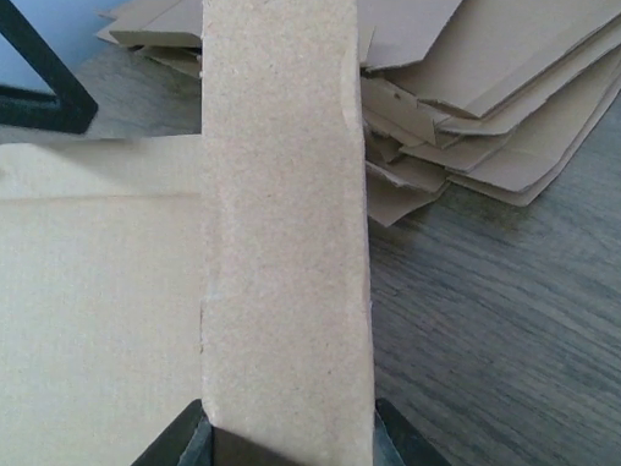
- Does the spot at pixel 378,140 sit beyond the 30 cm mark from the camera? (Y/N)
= Y.
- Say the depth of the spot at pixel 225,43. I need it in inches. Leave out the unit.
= 3.6
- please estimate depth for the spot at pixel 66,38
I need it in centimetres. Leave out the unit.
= 63.3
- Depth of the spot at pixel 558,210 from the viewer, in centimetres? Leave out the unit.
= 33.5
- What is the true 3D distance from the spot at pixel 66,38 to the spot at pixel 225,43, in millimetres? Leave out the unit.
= 667
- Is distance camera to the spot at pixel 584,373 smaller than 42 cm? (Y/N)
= Y.
